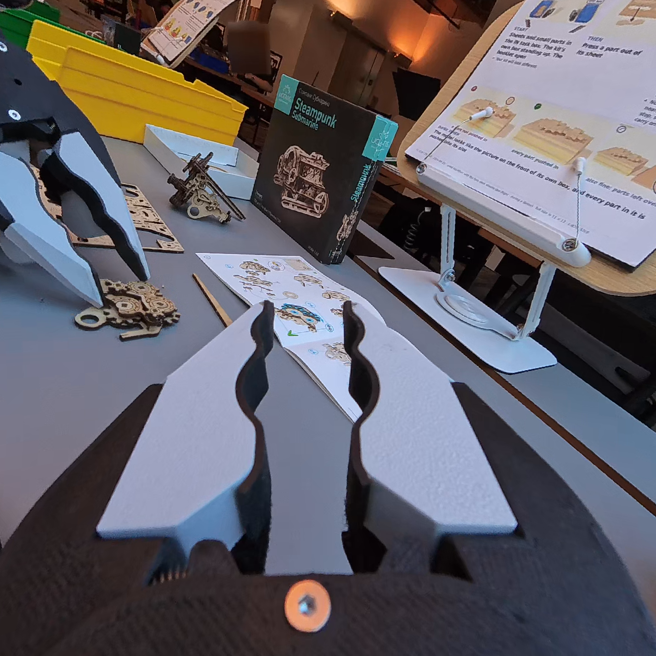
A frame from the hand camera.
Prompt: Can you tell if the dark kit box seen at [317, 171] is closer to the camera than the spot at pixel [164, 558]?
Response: No

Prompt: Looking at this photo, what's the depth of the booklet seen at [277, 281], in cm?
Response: About 38.9 cm.

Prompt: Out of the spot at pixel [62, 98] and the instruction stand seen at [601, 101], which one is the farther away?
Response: The instruction stand seen at [601, 101] sits farther back.

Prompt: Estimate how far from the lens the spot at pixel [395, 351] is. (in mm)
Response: It's about 105 mm away.

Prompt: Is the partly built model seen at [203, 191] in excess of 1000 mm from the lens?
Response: No

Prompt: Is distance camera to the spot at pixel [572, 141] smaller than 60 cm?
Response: Yes

